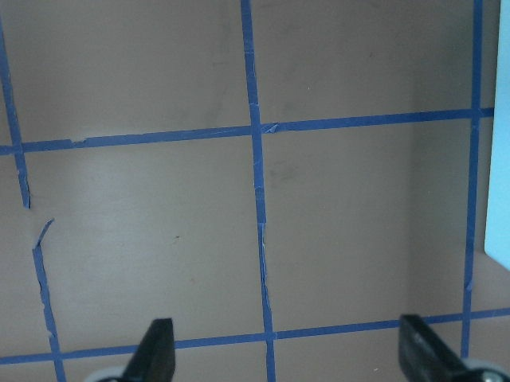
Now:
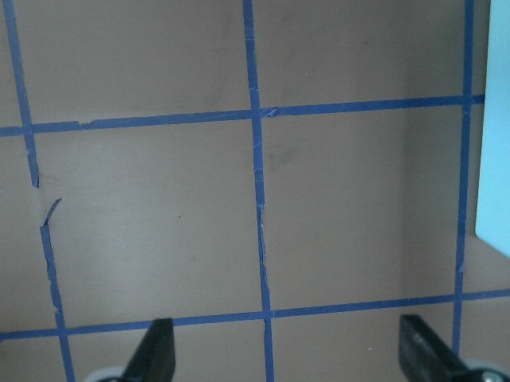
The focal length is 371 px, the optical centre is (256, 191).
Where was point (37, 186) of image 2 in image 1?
[28, 207]
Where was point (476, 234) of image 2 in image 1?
[486, 252]
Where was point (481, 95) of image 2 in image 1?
[490, 108]
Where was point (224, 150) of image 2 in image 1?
[223, 168]
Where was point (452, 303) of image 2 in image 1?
[460, 322]
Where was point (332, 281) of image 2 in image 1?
[337, 301]
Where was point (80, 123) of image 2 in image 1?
[73, 141]
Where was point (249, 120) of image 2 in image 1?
[249, 136]
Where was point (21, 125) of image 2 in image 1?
[10, 144]
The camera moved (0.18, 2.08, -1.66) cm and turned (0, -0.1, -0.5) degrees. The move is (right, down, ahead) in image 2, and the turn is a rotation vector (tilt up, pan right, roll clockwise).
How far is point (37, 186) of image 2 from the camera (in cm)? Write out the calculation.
Match in image 1: (28, 207)
Lens distortion: small
With the camera's turn undone = (28, 207) rotated by (0, 0.1, 0.5) degrees = (29, 205)
Shift in y = 205 − 186 = 19 px
Pixels from centre = 205 − 191 = 14 px
Depth = (focal length × move down − pixels from centre × move ahead) / shift = (371 × 2.08 − 14 × (-1.66)) / 19 = (771.68 − (-23.24)) / 19 = 794.92 / 19 = 41.8 cm
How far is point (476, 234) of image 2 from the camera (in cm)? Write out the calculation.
Match in image 1: (486, 252)
Lens distortion: small
With the camera's turn undone = (486, 252) rotated by (0, 0.1, 0.5) degrees = (486, 254)
Shift in y = 254 − 234 = 20 px
Pixels from centre = 254 − 191 = 63 px
Depth = (focal length × move down − pixels from centre × move ahead) / shift = (371 × 2.08 − 63 × (-1.66)) / 20 = (771.68 − (-104.58)) / 20 = 876.26 / 20 = 43.8 cm
